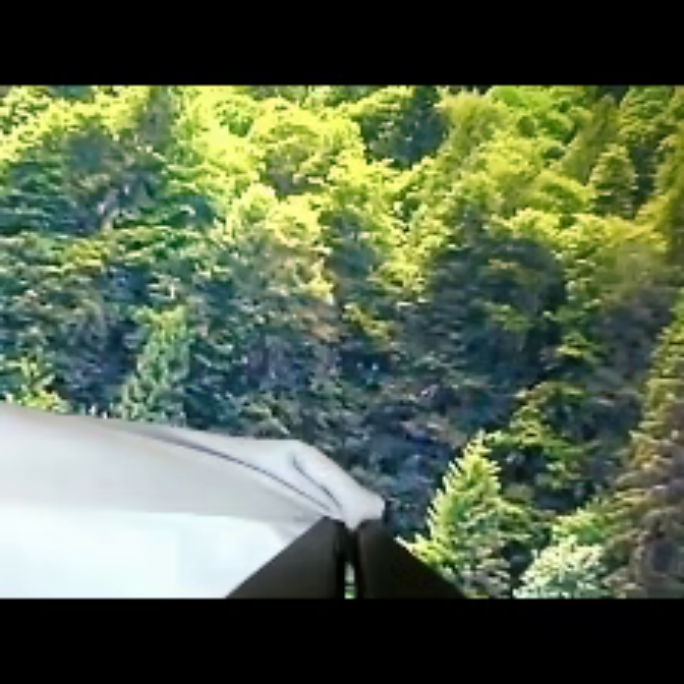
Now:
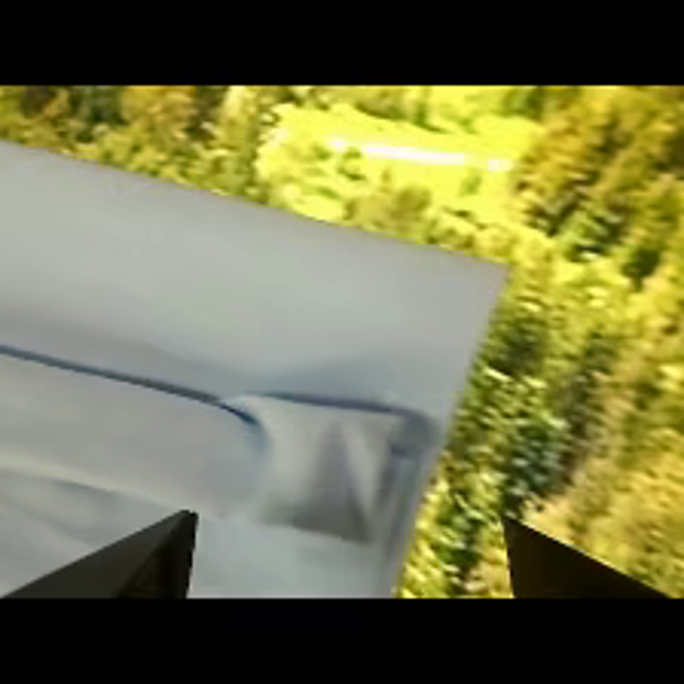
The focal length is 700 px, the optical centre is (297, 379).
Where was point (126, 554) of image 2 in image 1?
on the gripper
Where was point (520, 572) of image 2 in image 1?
on the gripper
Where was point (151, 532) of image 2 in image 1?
on the gripper
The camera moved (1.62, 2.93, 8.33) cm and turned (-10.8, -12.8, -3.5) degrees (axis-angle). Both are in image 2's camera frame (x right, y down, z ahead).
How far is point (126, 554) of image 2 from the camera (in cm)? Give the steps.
In image 1: it moves with the camera, so can't triangulate
Estimated depth ≈ 13.3 cm
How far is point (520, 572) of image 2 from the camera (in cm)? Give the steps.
In image 1: it moves with the camera, so can't triangulate
Estimated depth ≈ 15.0 cm
